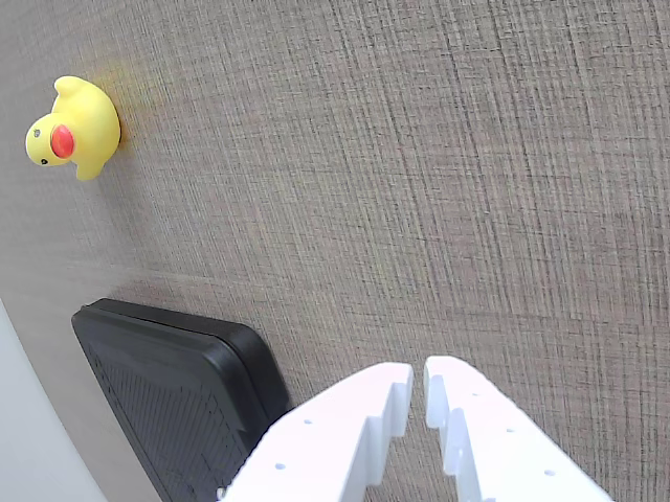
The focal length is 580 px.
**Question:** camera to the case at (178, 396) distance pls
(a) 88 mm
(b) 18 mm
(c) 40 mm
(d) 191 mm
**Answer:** d

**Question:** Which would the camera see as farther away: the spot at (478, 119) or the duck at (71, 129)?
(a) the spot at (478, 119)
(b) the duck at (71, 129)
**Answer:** b

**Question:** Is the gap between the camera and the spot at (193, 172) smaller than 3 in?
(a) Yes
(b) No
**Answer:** b

